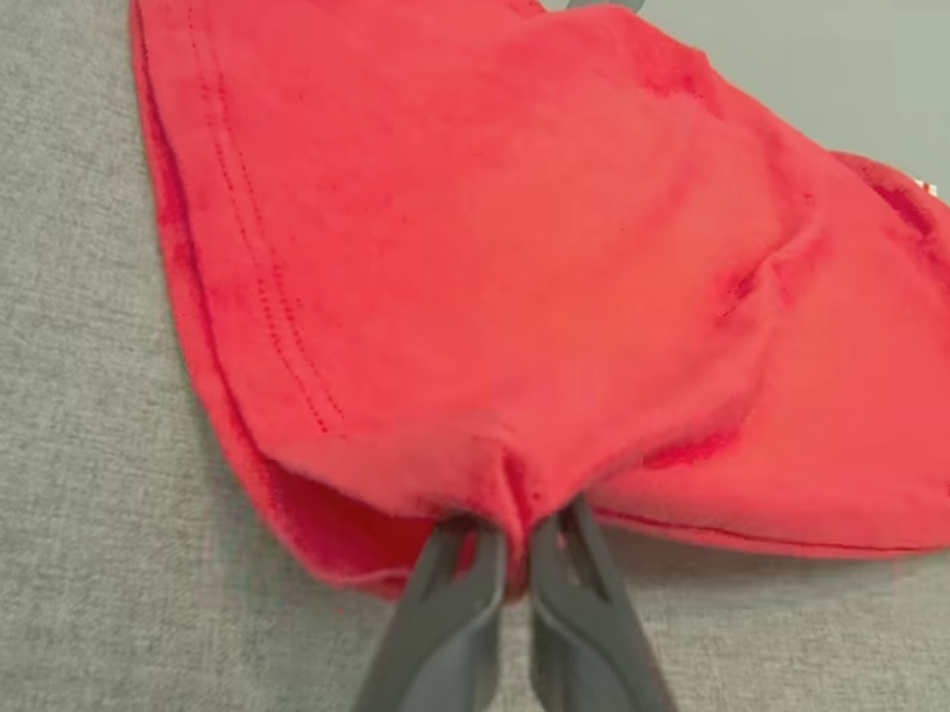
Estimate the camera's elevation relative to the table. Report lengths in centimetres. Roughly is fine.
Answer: It's 13 cm up.
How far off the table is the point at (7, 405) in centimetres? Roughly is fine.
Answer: Its height is 0 cm.
